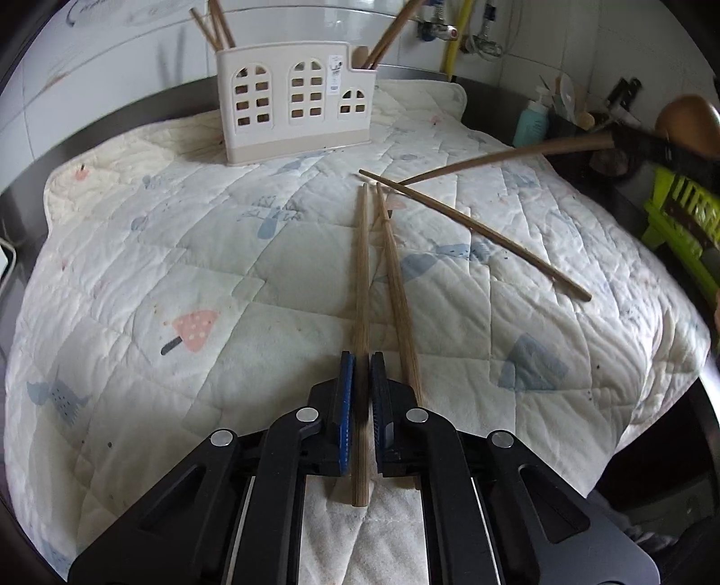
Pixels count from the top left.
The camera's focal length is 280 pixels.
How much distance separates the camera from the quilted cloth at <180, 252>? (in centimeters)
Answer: I'd say 16.9 cm.
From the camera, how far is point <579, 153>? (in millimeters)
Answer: Close to 369 mm.
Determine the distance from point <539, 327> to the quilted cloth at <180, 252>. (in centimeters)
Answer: About 24.8 cm.
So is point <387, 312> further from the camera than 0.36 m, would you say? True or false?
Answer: False.
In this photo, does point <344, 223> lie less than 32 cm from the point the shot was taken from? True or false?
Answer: True.
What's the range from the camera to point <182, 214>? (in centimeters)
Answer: About 20.2 cm.
